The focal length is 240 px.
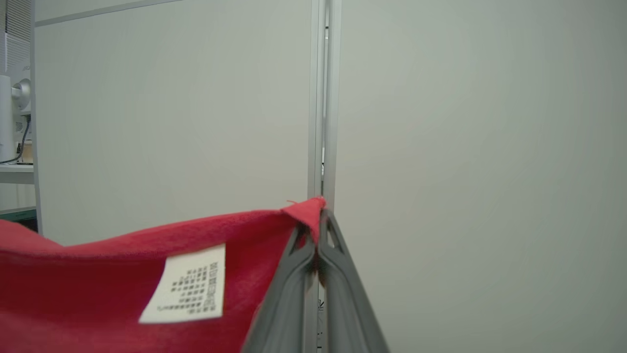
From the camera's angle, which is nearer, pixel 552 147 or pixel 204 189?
pixel 552 147

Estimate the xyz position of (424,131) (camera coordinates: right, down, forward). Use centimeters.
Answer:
(27.3, -15.6, 58.6)

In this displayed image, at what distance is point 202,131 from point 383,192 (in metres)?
0.538

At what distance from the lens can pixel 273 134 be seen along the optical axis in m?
0.661

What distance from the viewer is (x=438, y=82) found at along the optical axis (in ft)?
1.871

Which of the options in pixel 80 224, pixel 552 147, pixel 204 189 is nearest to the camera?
pixel 552 147

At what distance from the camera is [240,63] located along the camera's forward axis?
66.9cm

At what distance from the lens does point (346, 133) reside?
62.7 cm

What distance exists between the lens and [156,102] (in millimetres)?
726

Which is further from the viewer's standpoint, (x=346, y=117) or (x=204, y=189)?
(x=204, y=189)

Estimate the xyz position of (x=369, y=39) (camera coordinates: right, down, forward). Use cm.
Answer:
(14.3, -38.9, 59.9)

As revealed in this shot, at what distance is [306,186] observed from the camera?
0.652m

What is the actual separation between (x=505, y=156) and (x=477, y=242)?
21.4 cm

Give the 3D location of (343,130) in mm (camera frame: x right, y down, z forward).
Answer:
(80, -169, 628)

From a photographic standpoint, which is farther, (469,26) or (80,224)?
(80,224)

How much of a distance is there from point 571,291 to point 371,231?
48.6 centimetres

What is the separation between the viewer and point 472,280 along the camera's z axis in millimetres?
583

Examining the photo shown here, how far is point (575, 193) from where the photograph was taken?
1.709 feet

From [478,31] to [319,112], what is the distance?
41.2 cm

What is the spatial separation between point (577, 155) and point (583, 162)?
0.022m

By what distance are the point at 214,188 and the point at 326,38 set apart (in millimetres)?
506

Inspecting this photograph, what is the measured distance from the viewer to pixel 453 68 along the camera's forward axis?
560mm

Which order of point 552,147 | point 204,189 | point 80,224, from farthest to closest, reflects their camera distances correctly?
point 80,224 → point 204,189 → point 552,147
